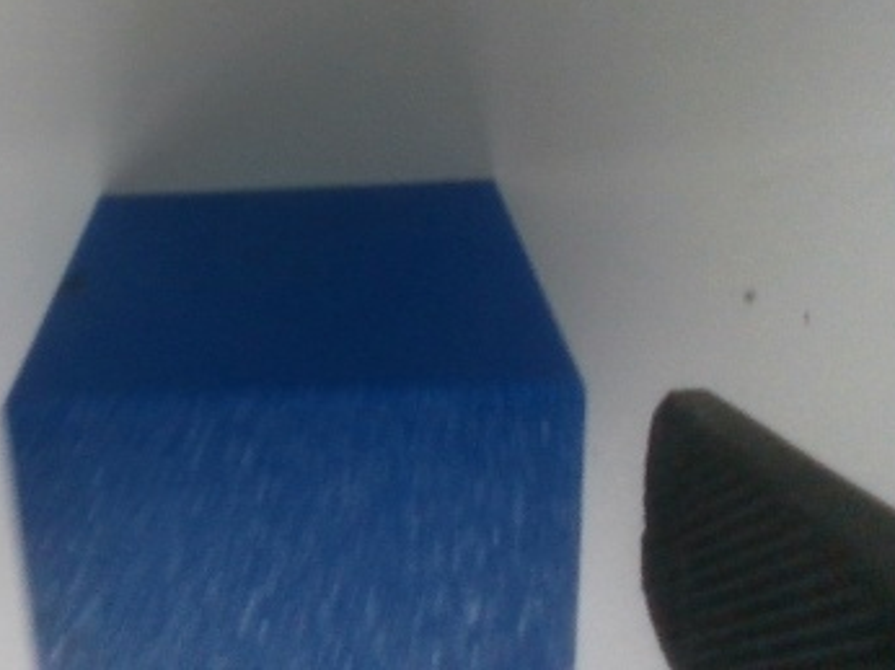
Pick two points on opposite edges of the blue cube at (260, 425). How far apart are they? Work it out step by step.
Actual size ≈ 4.7 cm
Endpoints: (9, 425), (580, 425)
Size in the image = 580 - 9 = 571 px
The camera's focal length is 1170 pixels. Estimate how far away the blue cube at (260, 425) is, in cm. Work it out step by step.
Depth = focal length · actual size / size in the image = 1170 · 4.7 / 571 = 9.6 cm
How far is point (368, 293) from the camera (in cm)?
11.0
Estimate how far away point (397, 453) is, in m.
0.094
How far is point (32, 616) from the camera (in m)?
0.102
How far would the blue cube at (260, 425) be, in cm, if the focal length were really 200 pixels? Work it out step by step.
Depth = focal length · actual size / size in the image = 200 · 4.7 / 571 = 1.6 cm
